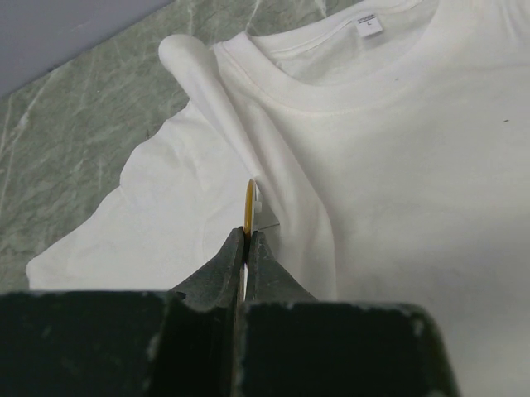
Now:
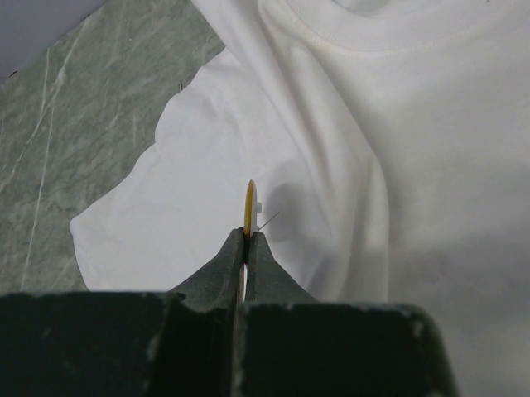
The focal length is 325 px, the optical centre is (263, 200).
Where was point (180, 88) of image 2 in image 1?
[147, 136]
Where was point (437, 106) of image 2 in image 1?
[366, 155]
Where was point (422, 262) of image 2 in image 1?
[362, 284]
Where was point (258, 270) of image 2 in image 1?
on the gripper
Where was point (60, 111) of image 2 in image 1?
[21, 154]
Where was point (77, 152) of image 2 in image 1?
[38, 195]
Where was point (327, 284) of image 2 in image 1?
hidden
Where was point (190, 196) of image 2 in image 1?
[155, 235]
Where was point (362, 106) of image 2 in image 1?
[307, 155]
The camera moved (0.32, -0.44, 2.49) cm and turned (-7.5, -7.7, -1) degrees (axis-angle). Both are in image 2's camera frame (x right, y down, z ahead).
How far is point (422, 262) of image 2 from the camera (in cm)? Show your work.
In image 1: (362, 284)
Lens distortion: small
With the camera's turn undone = (362, 284) rotated by (7.5, 7.7, 1) degrees = (408, 245)
Parallax in y = 245 − 262 = -17 px
Pixels from centre = 245 − 200 = 45 px
Depth = (focal length × move down − pixels from centre × move ahead) / parallax = (325 × (-0.44) − 45 × 2.49) / (-17) = (-143 − 112.05) / (-17) = -255.05 / (-17) = 15.0 cm
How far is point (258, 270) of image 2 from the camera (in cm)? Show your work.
In image 1: it moves with the camera, so can't triangulate
Depth ≈ 9.6 cm
